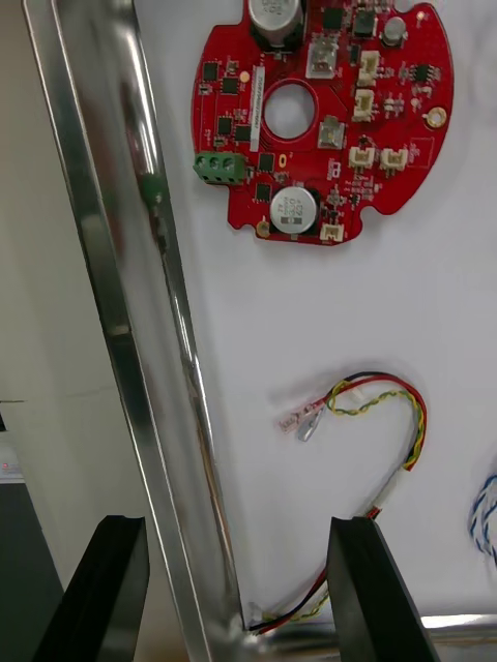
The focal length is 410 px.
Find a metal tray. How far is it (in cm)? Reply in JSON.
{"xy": [114, 258], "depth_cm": 14.0}
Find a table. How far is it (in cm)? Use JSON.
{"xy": [40, 310], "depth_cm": 18.0}
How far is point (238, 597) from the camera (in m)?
0.212
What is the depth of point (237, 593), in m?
0.211
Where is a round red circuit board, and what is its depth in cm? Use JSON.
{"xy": [321, 113], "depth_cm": 14.2}
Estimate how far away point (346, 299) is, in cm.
16.8
